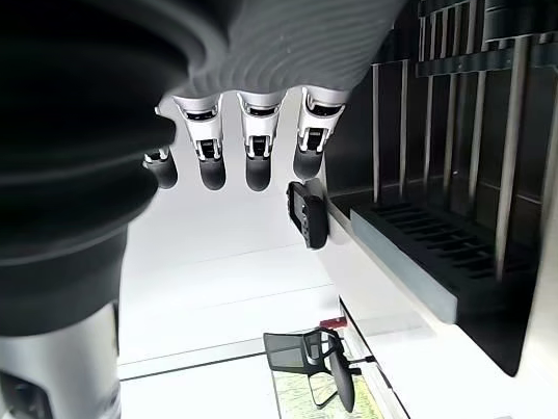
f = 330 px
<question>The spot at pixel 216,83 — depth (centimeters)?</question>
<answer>approximately 9.5 centimeters</answer>
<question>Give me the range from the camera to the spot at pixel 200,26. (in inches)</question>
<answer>approximately 2.5 inches</answer>
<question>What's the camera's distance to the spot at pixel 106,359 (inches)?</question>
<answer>approximately 2.7 inches</answer>
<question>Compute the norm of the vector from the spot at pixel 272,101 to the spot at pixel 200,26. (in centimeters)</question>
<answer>approximately 7.0 centimeters</answer>
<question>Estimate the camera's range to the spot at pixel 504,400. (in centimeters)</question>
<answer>approximately 19.3 centimeters</answer>
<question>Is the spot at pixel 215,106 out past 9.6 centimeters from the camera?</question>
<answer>yes</answer>
